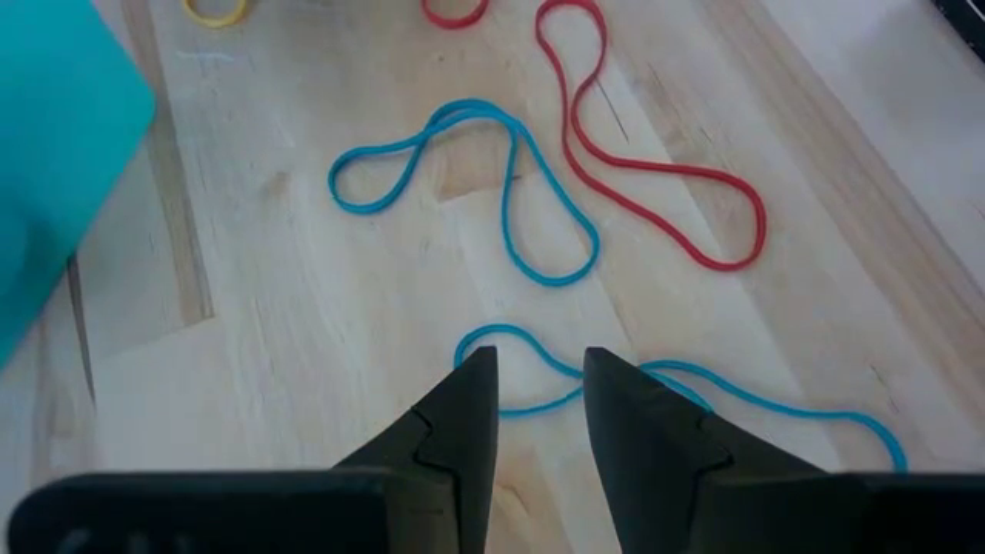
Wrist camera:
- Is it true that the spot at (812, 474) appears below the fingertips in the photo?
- yes
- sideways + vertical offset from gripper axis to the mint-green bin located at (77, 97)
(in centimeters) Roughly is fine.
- left: 15 cm, up: 6 cm
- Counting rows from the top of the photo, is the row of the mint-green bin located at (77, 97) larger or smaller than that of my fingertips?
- smaller
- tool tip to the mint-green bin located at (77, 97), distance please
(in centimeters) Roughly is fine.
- 18 cm
